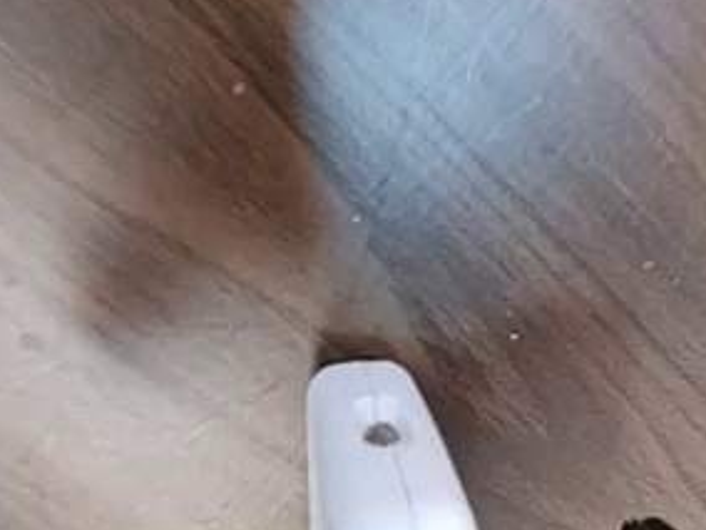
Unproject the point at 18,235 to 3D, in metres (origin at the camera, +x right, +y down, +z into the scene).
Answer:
(-0.053, -0.004, 0.128)

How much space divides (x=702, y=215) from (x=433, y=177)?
0.154 ft

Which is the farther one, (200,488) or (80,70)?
(200,488)

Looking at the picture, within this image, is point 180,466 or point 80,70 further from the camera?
point 180,466

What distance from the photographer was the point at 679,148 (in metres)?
0.130

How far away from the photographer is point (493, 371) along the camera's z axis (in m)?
0.140

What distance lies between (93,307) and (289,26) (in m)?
0.055

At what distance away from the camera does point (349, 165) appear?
0.128 m

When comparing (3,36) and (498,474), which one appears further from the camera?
(498,474)

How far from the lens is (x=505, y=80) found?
125 millimetres

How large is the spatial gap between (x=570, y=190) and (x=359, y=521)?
0.210ft

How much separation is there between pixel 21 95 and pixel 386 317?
6.7 cm

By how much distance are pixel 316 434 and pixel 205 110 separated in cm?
5.1

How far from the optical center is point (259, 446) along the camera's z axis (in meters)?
0.142

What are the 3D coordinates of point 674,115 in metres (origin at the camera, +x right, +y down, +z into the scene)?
(0.052, -0.022, 0.128)

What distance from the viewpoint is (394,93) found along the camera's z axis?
124 mm

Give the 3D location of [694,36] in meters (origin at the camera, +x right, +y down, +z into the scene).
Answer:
(0.055, -0.034, 0.124)

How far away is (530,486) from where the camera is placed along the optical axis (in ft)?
0.487

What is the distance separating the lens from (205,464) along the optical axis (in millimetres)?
143

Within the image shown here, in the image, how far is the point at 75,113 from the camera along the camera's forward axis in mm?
123

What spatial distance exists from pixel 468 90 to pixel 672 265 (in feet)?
0.153
